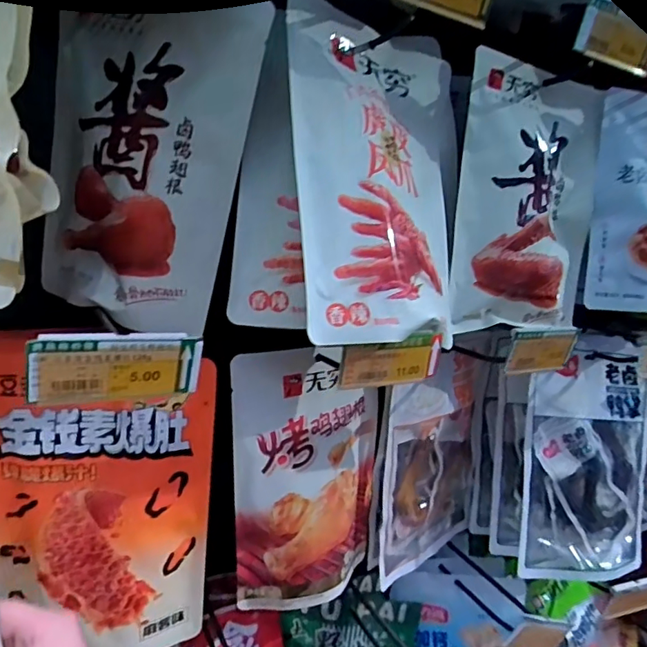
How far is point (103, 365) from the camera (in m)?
0.298
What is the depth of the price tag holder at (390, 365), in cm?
39.2
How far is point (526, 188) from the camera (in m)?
0.493
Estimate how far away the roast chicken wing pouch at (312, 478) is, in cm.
49.8
